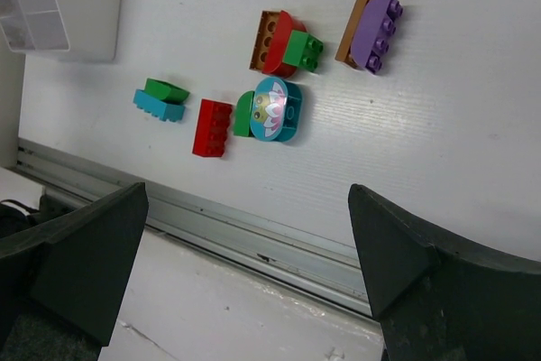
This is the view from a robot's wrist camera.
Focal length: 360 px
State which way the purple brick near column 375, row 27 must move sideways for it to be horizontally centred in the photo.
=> Left
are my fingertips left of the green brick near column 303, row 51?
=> Yes
